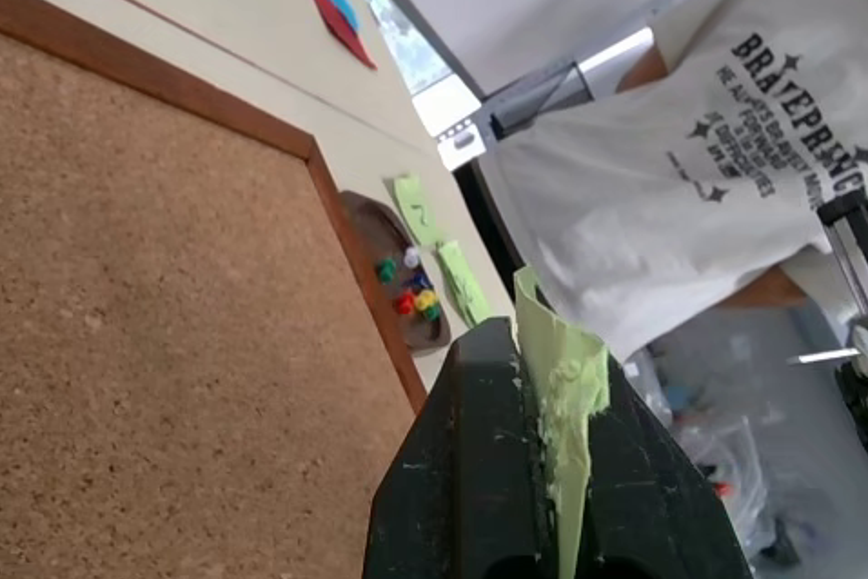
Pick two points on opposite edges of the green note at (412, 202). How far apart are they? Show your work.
Actual size ~ 5.2 cm
Opposite edges: (401, 176), (429, 243)
Size in pixels = sqrt((429 - 401)**2 + (243 - 176)**2) = 73 px
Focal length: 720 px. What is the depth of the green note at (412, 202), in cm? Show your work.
Distance = focal length * actual size / size in pixels = 720 * 5.2 / 73 = 51.3 cm
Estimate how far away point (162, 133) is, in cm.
22.8
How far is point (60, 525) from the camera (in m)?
0.133
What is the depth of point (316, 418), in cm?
23.2
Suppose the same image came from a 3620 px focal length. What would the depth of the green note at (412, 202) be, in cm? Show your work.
Distance = focal length * actual size / size in pixels = 3620 * 5.2 / 73 = 257.9 cm
